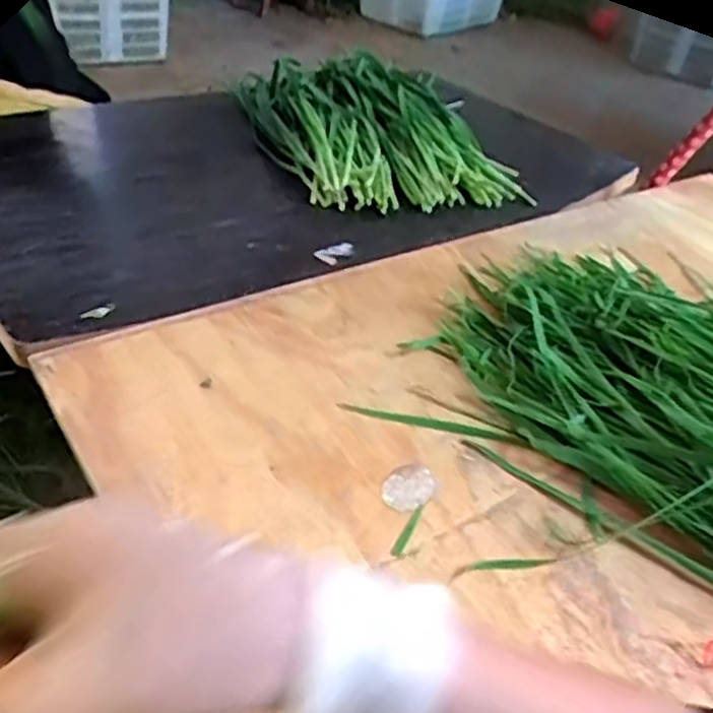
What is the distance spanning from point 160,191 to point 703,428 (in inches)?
25.36

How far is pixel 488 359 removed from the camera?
0.64 meters

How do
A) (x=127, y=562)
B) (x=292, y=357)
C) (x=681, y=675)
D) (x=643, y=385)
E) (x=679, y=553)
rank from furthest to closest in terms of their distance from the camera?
(x=292, y=357) > (x=643, y=385) > (x=679, y=553) > (x=681, y=675) > (x=127, y=562)

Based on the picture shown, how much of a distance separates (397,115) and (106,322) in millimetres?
522

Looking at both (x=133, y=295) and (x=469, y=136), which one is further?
(x=469, y=136)

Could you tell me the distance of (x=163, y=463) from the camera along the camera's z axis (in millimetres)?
523

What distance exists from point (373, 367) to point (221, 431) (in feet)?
0.47

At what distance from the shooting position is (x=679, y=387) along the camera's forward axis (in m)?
0.56

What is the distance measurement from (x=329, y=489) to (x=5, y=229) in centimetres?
48.3

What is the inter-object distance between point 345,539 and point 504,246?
0.42 meters

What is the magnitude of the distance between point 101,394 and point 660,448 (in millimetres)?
410

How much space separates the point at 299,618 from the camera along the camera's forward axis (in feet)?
0.66

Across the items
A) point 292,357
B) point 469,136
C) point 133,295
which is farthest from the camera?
point 469,136

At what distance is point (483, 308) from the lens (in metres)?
0.70

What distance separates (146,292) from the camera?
27.97 inches

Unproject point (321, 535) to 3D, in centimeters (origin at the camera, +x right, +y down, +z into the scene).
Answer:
(-2.3, 11.7, 48.9)

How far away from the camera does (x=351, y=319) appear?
2.211 feet

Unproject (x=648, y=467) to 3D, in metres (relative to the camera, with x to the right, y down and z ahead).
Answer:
(0.205, 0.078, 0.525)

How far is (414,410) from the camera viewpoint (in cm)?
59.5

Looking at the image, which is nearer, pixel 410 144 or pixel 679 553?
pixel 679 553

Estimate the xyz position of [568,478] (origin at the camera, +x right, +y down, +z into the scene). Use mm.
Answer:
(155, 89, 547)

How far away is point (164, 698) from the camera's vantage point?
0.18 meters
